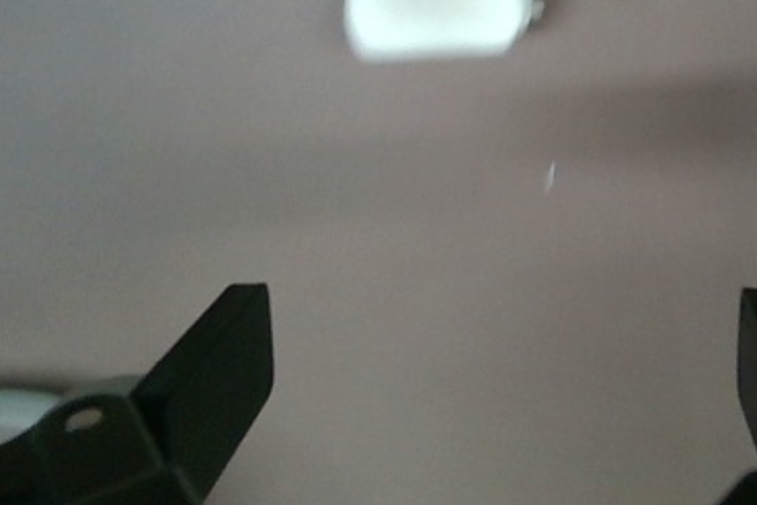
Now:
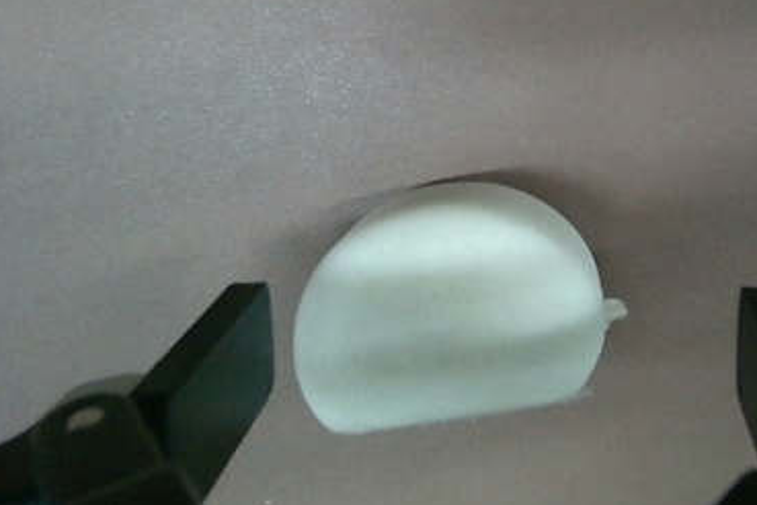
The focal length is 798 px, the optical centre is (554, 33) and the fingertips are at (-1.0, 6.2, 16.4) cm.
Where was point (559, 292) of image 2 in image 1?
out of view
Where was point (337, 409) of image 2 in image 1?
[364, 34]
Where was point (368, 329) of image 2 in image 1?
out of view
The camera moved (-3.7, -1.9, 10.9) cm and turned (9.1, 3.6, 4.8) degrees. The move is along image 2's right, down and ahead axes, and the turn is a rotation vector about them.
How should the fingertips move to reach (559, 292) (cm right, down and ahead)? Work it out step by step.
Match in image 1: out of view, so can't triangulate
Depth by eye ≈ 15.5 cm
Right of the camera = (x - centre x) * depth / focal length = (559 - 554) * 15.5 / 798 = 0.1 cm
Down from the camera = (y - centre y) * depth / focal length = (292 - 33) * 15.5 / 798 = 5.0 cm
From the fingertips = (right, down, depth) - fingertips = (0.1, 5.0, 15.5) - (-1.0, 6.2, 16.4) = (1.1, -1.2, -0.9) cm
Is that point where the fingertips would close? maybe
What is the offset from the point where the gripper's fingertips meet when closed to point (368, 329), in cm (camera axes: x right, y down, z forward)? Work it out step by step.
Match in image 1: out of view, so can't triangulate
Depth by eye ≈ 15.5 cm
Right of the camera = (x - centre x) * depth / focal length = (368 - 554) * 15.5 / 798 = -3.6 cm
Down from the camera = (y - centre y) * depth / focal length = (329 - 33) * 15.5 / 798 = 5.7 cm
From the fingertips = (right, down, depth) - fingertips = (-3.6, 5.7, 15.5) - (-1.0, 6.2, 16.4) = (-2.6, -0.5, -0.9) cm
Is that point where the fingertips would close? maybe
